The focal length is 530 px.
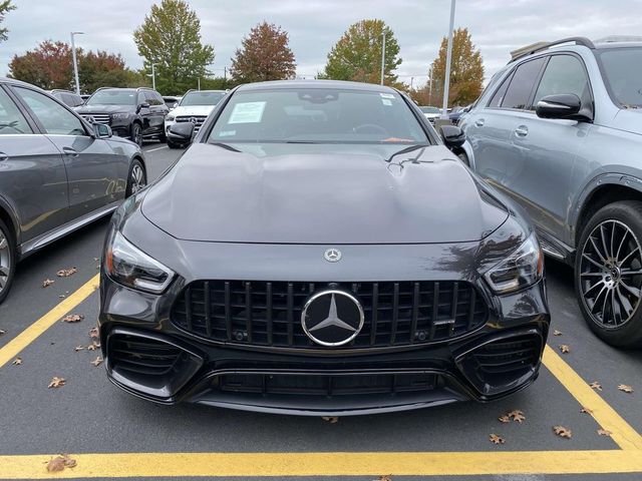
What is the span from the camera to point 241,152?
3127mm

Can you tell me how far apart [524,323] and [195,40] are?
64960mm

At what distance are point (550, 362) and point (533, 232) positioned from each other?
1063 millimetres

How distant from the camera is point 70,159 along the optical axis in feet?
15.8

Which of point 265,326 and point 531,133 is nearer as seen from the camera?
point 265,326

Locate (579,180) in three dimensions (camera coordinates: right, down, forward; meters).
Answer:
(1.75, -0.40, 3.63)

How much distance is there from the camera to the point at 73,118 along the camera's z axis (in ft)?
17.5

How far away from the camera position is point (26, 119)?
174 inches

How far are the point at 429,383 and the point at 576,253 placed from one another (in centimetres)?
205

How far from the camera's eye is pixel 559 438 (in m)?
2.45

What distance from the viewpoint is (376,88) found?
4.17m

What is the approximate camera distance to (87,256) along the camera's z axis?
5133mm

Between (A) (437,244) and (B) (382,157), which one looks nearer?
(A) (437,244)

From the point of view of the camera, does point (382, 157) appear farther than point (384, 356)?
Yes

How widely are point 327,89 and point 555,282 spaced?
2480 millimetres

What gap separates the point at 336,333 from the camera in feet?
6.79

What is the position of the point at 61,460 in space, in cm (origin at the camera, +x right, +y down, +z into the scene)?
(-109, 93, 225)

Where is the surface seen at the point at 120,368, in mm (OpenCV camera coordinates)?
(-858, 548, 2291)

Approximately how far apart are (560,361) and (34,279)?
4053 mm

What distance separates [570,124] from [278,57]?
57.2 m

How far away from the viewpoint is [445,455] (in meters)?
2.32

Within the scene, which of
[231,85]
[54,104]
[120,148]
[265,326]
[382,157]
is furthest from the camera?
[231,85]

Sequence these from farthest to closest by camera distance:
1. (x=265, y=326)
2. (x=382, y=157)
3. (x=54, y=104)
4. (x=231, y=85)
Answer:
(x=231, y=85) > (x=54, y=104) > (x=382, y=157) > (x=265, y=326)
